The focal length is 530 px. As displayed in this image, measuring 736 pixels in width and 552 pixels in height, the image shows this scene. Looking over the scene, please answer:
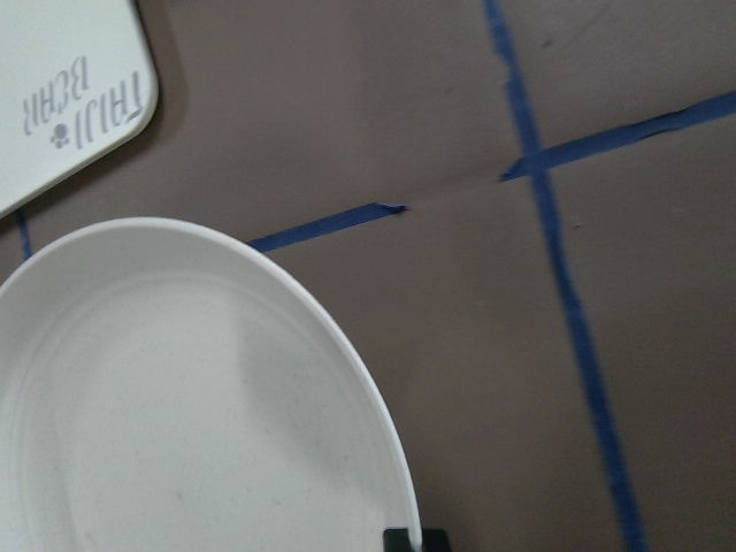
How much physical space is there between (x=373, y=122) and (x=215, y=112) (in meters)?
0.116

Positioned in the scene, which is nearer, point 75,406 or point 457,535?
point 75,406

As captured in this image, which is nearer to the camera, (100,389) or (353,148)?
(100,389)

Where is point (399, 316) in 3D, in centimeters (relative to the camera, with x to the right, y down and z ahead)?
(1.7, 2.5, 30.7)

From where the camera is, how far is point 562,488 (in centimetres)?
27.4

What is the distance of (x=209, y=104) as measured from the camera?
14.13 inches

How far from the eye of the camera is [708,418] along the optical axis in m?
0.248

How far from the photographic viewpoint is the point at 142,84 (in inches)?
14.93

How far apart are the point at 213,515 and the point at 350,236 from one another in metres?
0.171

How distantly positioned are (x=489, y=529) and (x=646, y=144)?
0.706 ft

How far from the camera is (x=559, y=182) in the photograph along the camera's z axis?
0.272 metres

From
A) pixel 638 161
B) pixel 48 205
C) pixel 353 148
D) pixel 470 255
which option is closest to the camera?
pixel 638 161

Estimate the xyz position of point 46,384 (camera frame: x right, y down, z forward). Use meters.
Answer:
(-0.133, 0.046, 0.219)

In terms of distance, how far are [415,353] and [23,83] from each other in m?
0.391

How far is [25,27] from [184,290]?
0.369 meters

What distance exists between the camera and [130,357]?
213 millimetres

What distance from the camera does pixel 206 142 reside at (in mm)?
361

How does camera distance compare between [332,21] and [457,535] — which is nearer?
[457,535]

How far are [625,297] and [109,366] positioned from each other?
0.774ft

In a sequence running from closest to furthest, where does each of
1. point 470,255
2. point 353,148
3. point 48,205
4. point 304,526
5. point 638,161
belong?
1. point 304,526
2. point 638,161
3. point 470,255
4. point 353,148
5. point 48,205

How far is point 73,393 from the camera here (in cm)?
21.8

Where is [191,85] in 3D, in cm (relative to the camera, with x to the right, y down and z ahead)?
(-12.2, -13.0, 36.5)

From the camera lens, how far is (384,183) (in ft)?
1.016
